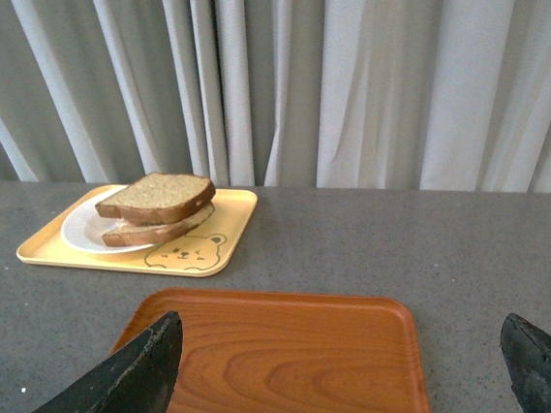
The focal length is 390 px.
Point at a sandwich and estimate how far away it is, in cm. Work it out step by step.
Location: (158, 208)
Edges: (110, 218), (213, 195)
Size in pixels = √((213 − 110)² + (218 − 195)²) = 106 px
Real size ≈ 14.3 cm
Depth = focal length × real size ÷ size in pixels = 390 × 14.3 ÷ 106 = 52.6 cm
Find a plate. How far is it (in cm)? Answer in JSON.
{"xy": [82, 228], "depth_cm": 57.0}
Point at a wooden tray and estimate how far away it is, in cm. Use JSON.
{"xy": [291, 378], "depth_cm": 36.7}
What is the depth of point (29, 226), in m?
0.61
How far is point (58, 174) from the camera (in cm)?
76.7
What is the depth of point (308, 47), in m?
0.58
